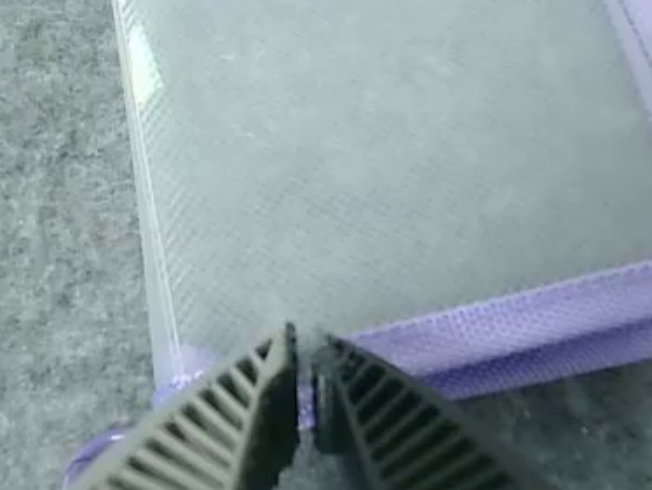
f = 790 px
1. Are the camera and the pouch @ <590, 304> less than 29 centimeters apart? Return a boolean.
True
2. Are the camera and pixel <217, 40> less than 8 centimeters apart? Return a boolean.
False
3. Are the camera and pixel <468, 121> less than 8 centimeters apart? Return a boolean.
False
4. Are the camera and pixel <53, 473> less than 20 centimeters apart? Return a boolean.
True
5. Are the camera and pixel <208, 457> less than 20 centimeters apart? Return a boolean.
True
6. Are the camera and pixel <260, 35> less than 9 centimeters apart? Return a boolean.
False
